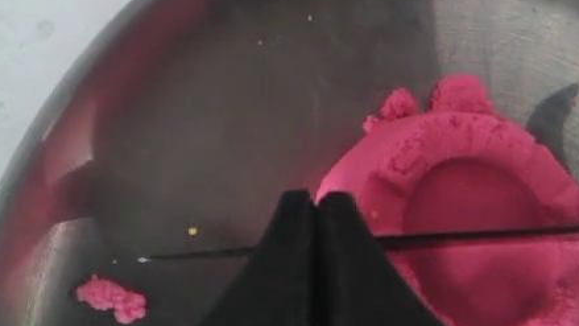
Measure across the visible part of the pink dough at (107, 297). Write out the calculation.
Actual span: about 1.5 cm
Edges: (81, 286), (143, 314)
Span in the image = sqrt((143 - 81)^2 + (314 - 286)^2) = 68 px
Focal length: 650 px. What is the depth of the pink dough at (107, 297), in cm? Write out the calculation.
Depth = focal length * actual span / span in the image = 650 * 1.5 / 68 = 14.3 cm
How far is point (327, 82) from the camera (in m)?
0.18
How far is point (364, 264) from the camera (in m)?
0.09
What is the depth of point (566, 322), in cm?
14.8
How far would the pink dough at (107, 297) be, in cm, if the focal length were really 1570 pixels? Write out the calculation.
Depth = focal length * actual span / span in the image = 1570 * 1.5 / 68 = 34.6 cm
